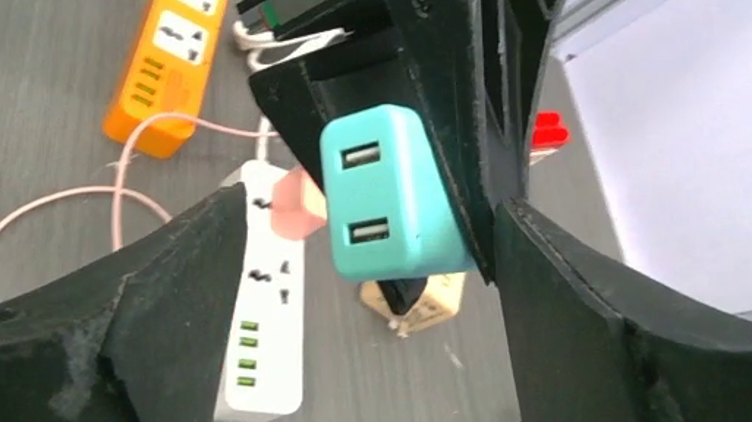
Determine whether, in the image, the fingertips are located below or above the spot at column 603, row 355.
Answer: Above
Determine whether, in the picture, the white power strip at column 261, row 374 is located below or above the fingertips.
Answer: Below
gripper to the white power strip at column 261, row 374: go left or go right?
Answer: Left
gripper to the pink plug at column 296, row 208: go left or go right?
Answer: Left
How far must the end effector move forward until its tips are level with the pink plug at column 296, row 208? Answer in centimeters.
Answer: 13.2 cm
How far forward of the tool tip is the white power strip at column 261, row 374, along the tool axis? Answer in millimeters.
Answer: 41 mm
